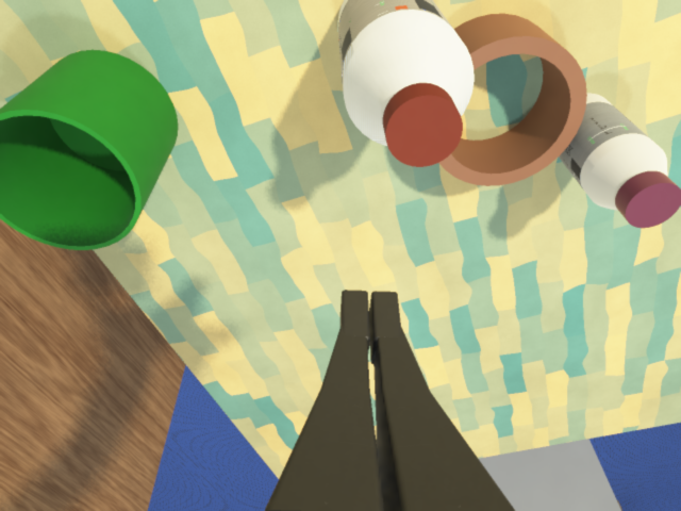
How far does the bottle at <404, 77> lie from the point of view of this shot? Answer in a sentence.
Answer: The bottle at <404, 77> has a depth from the camera of 0.201 meters.
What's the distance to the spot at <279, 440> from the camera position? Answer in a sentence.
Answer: In camera coordinates, the spot at <279, 440> has a depth of 0.609 meters.
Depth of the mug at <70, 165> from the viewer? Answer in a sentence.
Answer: From the look of it, the mug at <70, 165> is 0.345 meters from the camera.
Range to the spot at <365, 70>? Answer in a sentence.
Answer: The z-distance from the camera to the spot at <365, 70> is 0.214 meters.
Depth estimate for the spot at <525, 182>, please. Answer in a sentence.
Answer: Looking through the camera, the spot at <525, 182> is about 0.386 meters away.
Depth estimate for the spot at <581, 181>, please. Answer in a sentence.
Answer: The range from the camera to the spot at <581, 181> is 0.312 meters.
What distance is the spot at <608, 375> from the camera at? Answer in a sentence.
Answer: In this image, the depth of the spot at <608, 375> is roughly 0.545 meters.
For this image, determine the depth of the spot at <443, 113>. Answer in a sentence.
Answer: The camera sees the spot at <443, 113> at a depth of 0.189 meters.
